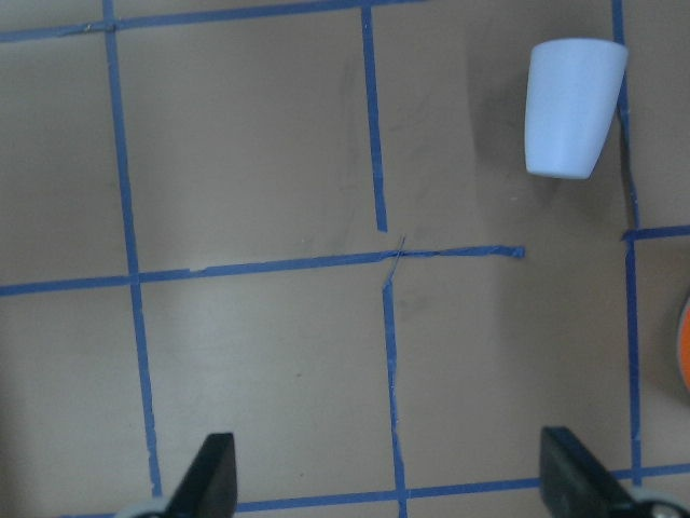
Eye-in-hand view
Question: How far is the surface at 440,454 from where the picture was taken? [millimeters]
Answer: 504 mm.

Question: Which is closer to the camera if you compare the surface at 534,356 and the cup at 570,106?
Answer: The cup at 570,106.

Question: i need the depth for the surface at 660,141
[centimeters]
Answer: 48.7 cm.

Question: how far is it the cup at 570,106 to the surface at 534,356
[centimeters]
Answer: 23.8 cm.

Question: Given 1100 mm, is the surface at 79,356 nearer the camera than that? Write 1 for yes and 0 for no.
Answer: 1

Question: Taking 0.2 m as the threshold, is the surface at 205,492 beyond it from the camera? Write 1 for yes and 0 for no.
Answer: 0

